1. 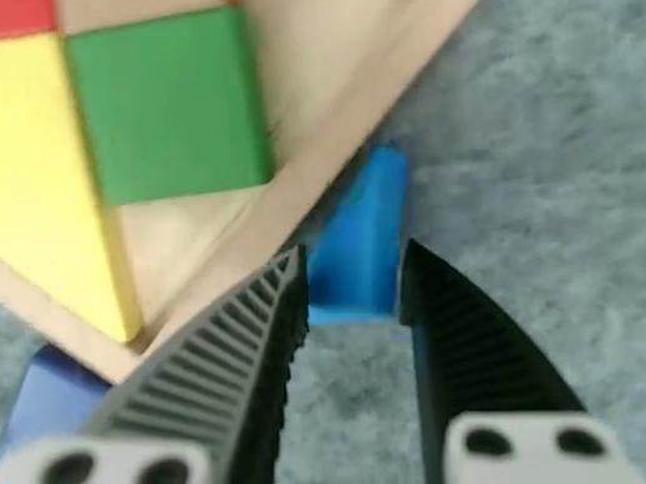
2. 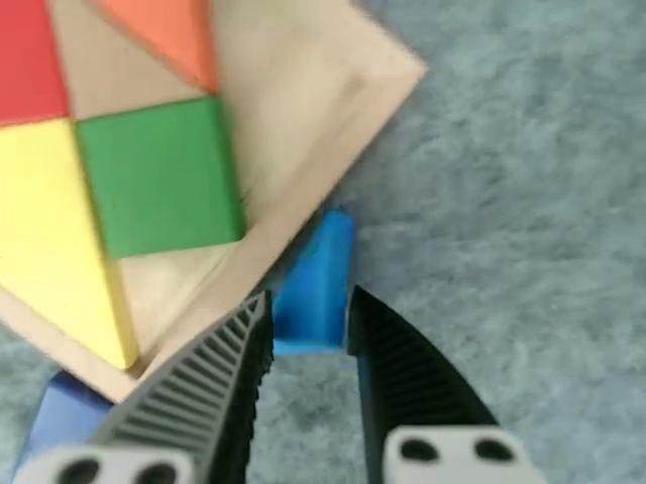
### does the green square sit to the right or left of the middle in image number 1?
left

